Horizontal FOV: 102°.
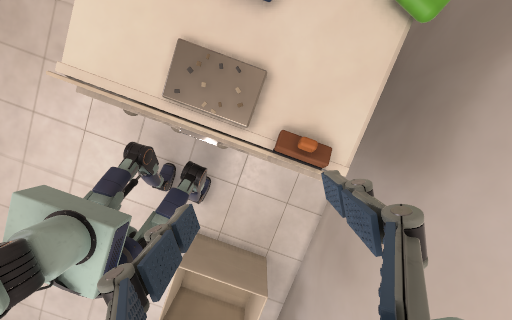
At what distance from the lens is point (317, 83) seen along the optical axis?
0.493 meters

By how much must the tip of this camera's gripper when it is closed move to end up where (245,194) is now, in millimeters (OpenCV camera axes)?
(-73, 197, 1249)

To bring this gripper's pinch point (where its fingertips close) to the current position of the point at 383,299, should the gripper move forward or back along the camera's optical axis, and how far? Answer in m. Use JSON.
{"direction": "back", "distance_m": 0.107}

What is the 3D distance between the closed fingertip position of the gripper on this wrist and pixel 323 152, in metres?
0.355

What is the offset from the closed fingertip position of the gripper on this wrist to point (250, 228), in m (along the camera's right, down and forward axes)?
(-0.040, 0.439, 1.281)

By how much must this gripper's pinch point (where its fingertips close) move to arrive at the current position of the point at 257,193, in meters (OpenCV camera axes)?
(0.008, 0.190, 1.246)

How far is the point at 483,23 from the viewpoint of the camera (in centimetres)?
70.0

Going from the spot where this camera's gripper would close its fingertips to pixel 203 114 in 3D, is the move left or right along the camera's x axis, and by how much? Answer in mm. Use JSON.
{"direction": "left", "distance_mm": 131}

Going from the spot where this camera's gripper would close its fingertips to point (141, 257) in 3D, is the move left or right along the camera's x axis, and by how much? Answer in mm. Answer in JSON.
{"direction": "left", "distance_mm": 66}

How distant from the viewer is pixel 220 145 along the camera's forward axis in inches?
22.48

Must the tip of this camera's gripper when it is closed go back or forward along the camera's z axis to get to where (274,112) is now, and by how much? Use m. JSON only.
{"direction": "forward", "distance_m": 0.339}

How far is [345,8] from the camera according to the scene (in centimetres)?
47.0

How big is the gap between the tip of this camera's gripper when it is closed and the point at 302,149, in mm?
325

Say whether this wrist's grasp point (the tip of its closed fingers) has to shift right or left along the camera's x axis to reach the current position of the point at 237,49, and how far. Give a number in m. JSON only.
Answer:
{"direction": "left", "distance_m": 0.045}

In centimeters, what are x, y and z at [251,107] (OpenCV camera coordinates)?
(-1.1, -12.3, 48.9)

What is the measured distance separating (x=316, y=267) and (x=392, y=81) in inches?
44.72

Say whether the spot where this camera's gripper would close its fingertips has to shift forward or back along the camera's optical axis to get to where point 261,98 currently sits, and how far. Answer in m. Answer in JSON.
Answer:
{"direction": "forward", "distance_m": 0.336}

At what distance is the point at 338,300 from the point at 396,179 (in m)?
0.588

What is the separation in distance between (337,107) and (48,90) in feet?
5.921

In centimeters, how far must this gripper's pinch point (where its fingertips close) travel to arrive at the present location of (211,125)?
38.3
